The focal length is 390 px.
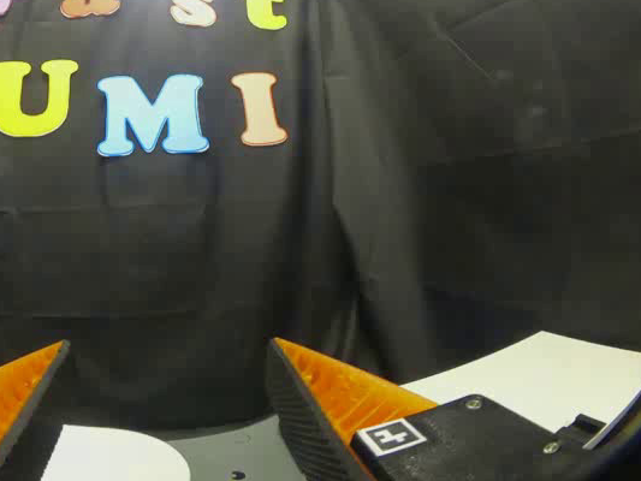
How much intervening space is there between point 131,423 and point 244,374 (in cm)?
42.6

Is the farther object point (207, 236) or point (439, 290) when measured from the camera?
point (207, 236)

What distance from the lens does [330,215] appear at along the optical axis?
1297 millimetres

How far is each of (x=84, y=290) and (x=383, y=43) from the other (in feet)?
4.235

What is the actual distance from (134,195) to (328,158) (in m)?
0.652

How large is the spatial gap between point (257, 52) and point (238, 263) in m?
0.877

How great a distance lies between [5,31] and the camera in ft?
2.903

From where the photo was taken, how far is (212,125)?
119.1 cm

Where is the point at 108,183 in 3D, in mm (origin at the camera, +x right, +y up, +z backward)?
(-627, 189, -1043)

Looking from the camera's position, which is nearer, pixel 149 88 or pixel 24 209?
pixel 24 209

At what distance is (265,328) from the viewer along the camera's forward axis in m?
1.259

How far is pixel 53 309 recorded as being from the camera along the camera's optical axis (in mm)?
967

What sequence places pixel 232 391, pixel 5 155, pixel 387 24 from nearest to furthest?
pixel 5 155
pixel 387 24
pixel 232 391

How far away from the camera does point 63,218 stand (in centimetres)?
98.0

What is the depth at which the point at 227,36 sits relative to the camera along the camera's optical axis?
4.094ft

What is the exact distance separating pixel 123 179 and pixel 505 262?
107.2cm

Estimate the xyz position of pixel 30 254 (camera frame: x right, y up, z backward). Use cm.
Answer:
(-83.5, -7.8, -93.6)

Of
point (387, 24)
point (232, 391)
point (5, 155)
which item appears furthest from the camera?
point (232, 391)

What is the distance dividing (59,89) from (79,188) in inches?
16.29

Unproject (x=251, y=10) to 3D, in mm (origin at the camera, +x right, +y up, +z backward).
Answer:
(-203, 1039, -1306)

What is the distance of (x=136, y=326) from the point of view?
1.077 meters

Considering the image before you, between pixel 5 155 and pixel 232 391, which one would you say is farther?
pixel 232 391

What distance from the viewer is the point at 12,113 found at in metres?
0.909
